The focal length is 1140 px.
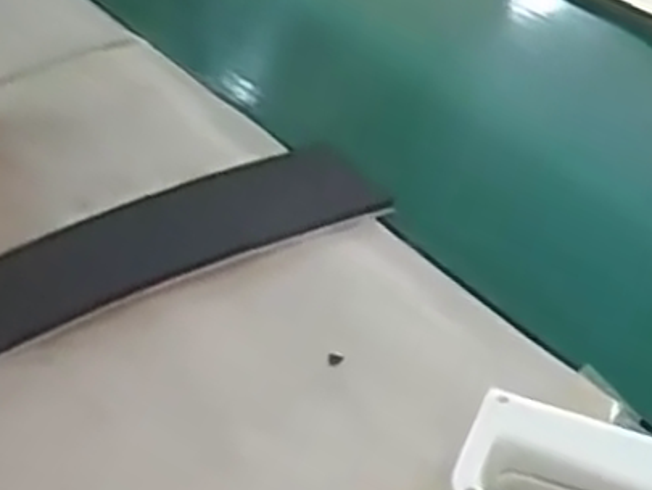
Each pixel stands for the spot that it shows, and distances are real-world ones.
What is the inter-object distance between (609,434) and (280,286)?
0.894 ft

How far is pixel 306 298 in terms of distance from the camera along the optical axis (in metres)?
0.751

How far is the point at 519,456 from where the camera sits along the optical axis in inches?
22.58

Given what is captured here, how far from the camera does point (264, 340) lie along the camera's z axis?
2.337ft

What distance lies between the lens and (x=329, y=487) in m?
0.601

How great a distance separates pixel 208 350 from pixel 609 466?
0.254 metres

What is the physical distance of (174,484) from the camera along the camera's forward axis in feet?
1.856

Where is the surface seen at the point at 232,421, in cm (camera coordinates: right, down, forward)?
(-5.1, 9.7, 62.7)

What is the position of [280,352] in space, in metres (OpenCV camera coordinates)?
(-0.028, 0.066, 0.703)

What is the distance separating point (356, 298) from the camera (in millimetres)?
755

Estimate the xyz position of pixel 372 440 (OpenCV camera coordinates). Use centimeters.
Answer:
(2.6, 11.2, 64.5)

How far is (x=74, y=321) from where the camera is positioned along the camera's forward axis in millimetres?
731

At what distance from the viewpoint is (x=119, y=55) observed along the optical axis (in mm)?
964

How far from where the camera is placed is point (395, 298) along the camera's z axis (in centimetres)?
75.8
